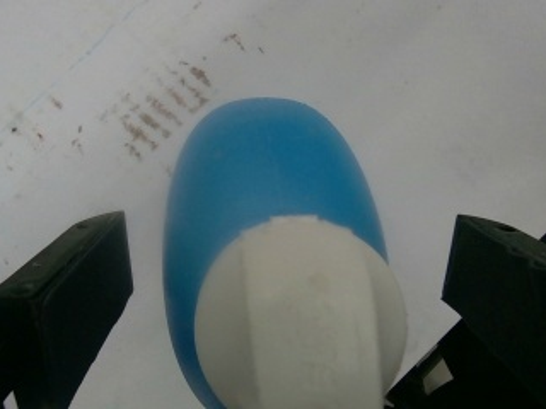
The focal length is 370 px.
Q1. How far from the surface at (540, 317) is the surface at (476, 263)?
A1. Taking depth into account, the surface at (476, 263) and the surface at (540, 317) are 1.8cm apart.

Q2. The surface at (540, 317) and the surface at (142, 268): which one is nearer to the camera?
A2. Of the surface at (142, 268) and the surface at (540, 317), the one nearer the lens is the surface at (540, 317).

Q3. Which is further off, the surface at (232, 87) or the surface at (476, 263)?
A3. Of the surface at (232, 87) and the surface at (476, 263), the more distant from the viewpoint is the surface at (232, 87).

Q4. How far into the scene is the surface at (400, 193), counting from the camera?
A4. The surface at (400, 193) lies at roughly 25.5cm from the camera.

